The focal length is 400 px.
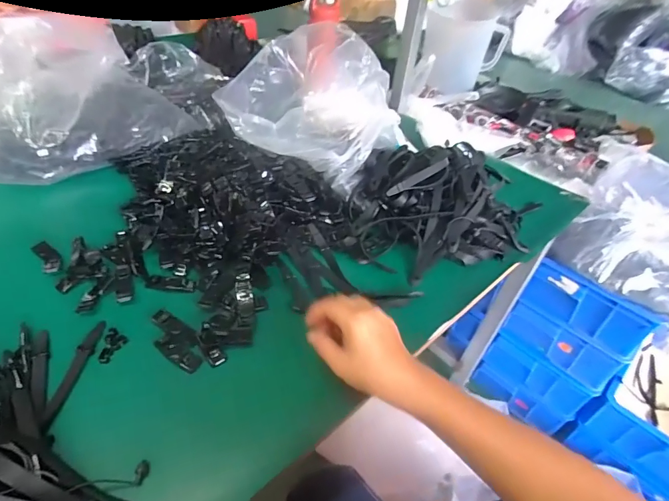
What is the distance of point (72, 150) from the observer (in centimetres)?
63.3

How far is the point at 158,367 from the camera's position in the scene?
43.3 cm

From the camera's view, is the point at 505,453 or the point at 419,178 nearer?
the point at 505,453

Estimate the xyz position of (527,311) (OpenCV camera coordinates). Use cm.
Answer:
(50.0, 15.9, 102.9)

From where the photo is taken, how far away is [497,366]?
3.874ft

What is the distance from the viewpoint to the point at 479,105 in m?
1.129

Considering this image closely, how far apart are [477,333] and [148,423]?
0.977 meters

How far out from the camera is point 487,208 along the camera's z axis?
26.67 inches

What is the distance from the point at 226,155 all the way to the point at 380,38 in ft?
3.350

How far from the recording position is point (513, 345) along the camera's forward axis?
110.4cm

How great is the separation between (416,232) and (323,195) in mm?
158

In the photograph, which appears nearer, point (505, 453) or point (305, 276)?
point (505, 453)

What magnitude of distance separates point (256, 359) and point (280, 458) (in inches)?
4.33

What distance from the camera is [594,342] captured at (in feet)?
3.080

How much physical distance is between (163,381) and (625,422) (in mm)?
1089

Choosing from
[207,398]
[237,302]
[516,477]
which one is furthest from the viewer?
[237,302]

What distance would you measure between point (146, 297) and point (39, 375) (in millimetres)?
130

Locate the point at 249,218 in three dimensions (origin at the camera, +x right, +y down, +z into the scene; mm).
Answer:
(-124, -47, 582)

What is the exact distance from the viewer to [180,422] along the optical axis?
0.411 m

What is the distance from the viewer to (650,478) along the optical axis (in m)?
0.991

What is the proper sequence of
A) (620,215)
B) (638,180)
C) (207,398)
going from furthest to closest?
(638,180), (620,215), (207,398)

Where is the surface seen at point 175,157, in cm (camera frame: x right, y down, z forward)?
(-26.4, -15.6, 66.3)

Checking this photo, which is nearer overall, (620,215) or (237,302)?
(237,302)
